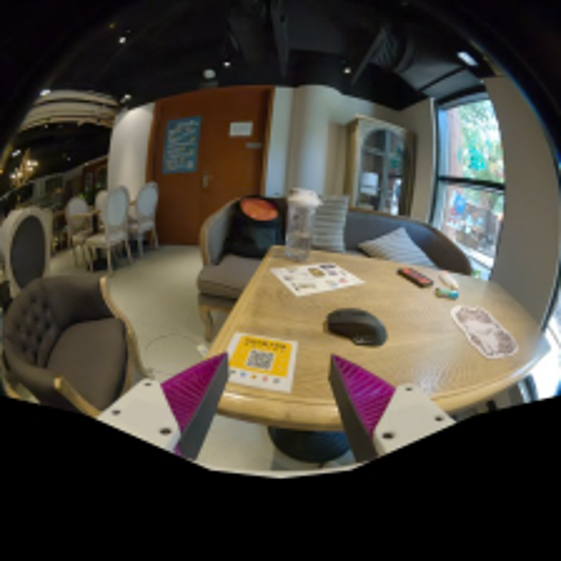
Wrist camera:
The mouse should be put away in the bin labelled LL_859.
1. Between the round wooden table at (301, 321) and the QR code at (261, 359), which is further from where the shot was taken?
the round wooden table
2. Ranking the dark oval mouse at (356, 326) and point (434, 219) by distance from the camera, which comes out farther?
point (434, 219)
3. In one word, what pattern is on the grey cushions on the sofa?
Striped
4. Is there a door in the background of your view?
Yes, a brown one
5. what depth is point (422, 154) at
1.78 m
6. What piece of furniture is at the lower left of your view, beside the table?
A dark upholstered armchair
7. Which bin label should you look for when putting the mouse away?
LL_859
